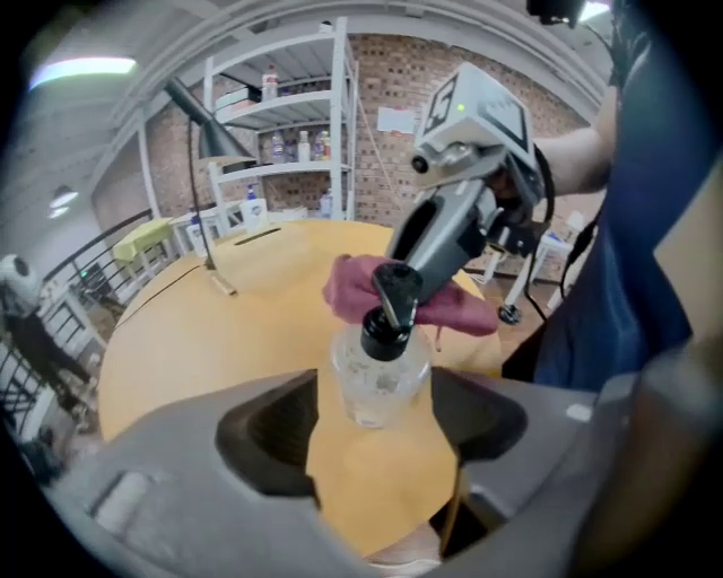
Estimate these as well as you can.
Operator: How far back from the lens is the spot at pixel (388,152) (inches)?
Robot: ~47.6 inches.
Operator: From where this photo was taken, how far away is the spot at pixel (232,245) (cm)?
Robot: ~30.8 centimetres.
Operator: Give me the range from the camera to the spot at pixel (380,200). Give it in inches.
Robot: ~56.9 inches.
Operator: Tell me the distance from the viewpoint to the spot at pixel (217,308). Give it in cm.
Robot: ~25.2 centimetres.
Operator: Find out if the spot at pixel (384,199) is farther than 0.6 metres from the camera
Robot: Yes.
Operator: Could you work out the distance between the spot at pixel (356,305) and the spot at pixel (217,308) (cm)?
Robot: ~30.2 centimetres.
